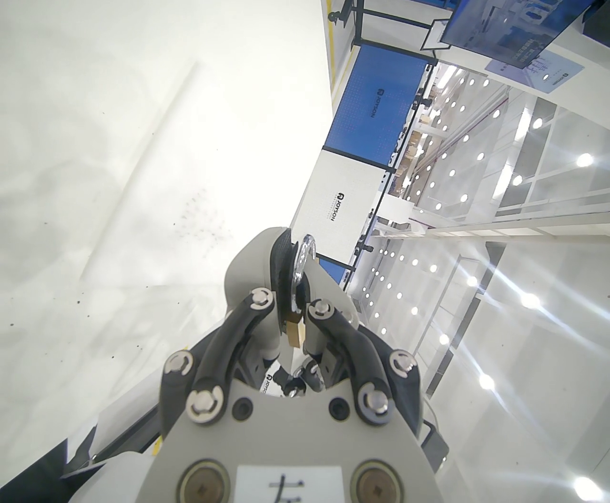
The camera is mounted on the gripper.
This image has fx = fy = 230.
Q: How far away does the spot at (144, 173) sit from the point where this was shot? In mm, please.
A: 178 mm
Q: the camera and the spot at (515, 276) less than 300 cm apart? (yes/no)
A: no
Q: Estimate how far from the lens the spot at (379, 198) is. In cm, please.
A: 311.7 cm
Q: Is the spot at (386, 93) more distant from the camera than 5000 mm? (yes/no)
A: no
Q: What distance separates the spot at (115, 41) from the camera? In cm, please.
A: 11.8 cm
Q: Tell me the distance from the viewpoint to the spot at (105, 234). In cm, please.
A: 17.0 cm
